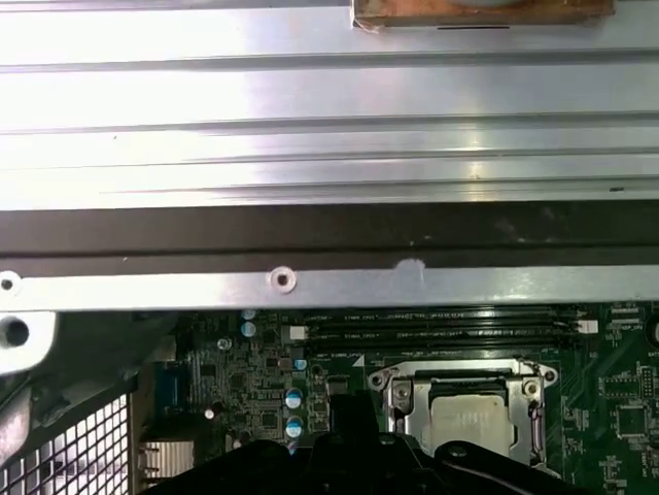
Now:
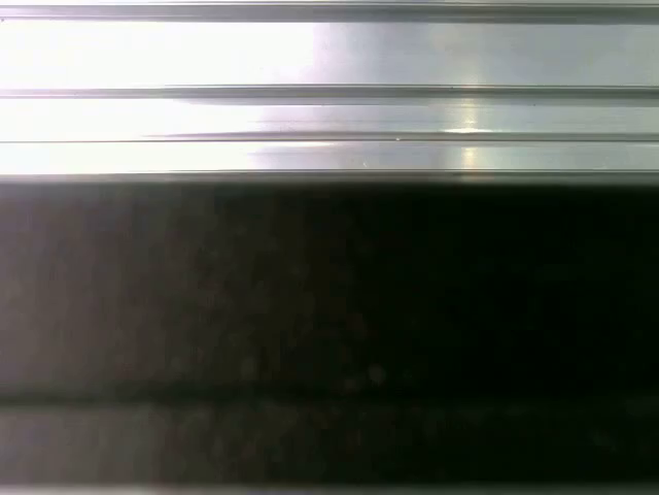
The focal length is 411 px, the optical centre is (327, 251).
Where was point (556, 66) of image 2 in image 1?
[618, 96]
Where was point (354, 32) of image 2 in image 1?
[465, 74]
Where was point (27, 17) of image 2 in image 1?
[218, 68]
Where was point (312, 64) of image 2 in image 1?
[434, 99]
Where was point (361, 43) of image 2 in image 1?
[471, 83]
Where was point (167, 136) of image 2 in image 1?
[324, 156]
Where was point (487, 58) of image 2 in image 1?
[566, 92]
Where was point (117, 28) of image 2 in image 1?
[286, 74]
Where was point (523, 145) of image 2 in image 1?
[594, 158]
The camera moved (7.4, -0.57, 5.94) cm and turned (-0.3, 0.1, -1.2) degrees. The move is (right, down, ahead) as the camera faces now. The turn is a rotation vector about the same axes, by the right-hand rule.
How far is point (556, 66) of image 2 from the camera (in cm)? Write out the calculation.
In image 1: (618, 96)
Lens distortion: small
Without the rotation = (618, 96) rotated by (0.3, -0.1, 1.2) degrees = (621, 100)
Parallax in x = 621 - 556 = 65 px
Pixels from centre = 621 - 327 = 294 px
Depth = (focal length × move right - pixels from centre × move ahead) / parallax = (411 × 7.4 - 294 × 5.94) / 65 = (3041.4 - 1746.36) / 65 = 1295.04 / 65 = 19.9 cm
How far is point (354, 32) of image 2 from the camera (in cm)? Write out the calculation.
In image 1: (465, 74)
Lens distortion: small
Without the rotation = (465, 74) rotated by (0.3, -0.1, 1.2) degrees = (468, 74)
Parallax in x = 468 - 354 = 114 px
Pixels from centre = 468 - 327 = 141 px
Depth = (focal length × move right - pixels from centre × move ahead) / parallax = (411 × 7.4 - 141 × 5.94) / 114 = (3041.4 - 837.54) / 114 = 2203.86 / 114 = 19.3 cm
